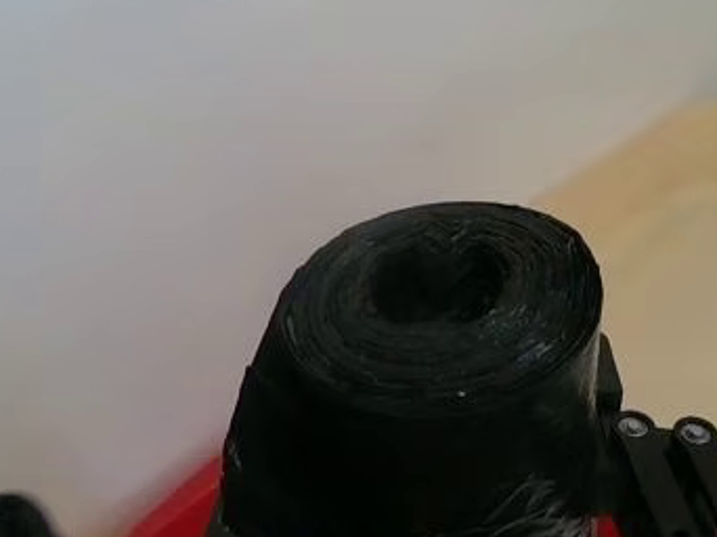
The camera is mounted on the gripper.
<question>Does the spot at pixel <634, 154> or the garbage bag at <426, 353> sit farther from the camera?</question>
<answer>spot at pixel <634, 154></answer>
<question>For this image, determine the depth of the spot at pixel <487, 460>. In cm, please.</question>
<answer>11.5</answer>
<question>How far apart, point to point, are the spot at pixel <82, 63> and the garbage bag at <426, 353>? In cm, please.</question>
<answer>23.3</answer>
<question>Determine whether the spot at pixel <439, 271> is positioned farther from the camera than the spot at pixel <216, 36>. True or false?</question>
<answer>False</answer>
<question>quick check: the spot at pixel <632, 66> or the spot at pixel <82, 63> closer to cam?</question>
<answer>spot at pixel <82, 63></answer>
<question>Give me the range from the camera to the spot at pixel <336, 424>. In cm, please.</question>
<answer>11.7</answer>
